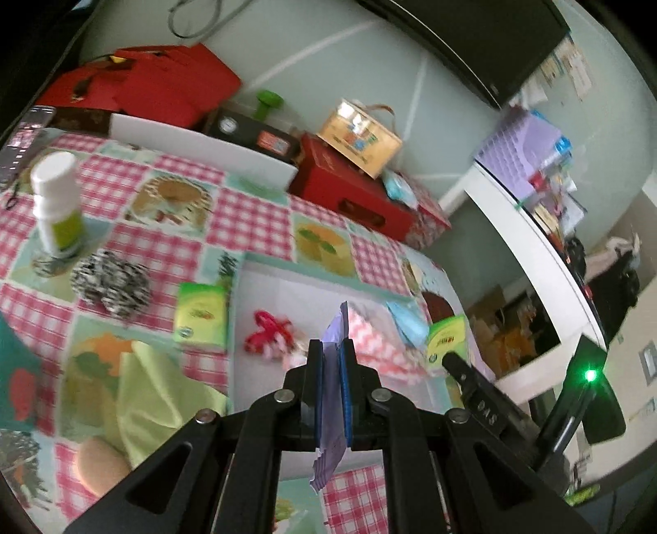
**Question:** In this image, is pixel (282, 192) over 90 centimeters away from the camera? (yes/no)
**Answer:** no

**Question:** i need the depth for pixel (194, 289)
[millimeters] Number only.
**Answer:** 214

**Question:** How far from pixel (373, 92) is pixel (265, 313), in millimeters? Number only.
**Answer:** 708

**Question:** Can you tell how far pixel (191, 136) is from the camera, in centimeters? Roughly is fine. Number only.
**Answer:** 35

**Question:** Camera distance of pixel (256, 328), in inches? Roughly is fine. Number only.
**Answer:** 10

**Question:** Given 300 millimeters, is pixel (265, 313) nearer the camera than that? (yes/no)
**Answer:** yes

